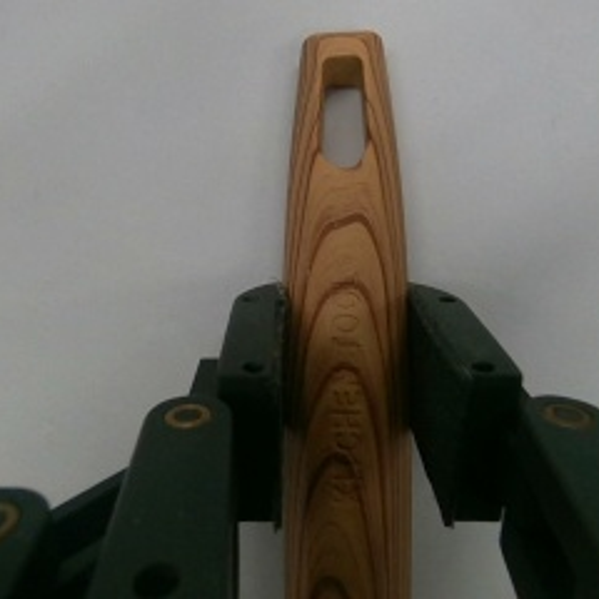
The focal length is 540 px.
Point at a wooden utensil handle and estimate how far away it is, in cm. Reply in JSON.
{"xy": [348, 467], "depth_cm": 8.5}
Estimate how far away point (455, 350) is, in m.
0.075
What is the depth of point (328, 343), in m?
0.087
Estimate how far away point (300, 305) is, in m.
0.089
